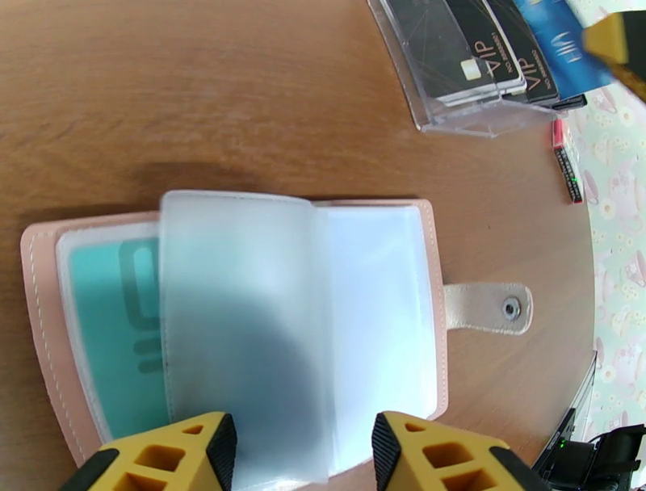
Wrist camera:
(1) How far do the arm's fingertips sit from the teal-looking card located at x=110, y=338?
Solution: 6.4 cm
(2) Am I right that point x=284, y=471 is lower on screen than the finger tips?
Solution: yes
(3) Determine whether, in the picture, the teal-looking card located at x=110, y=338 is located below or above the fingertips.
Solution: above
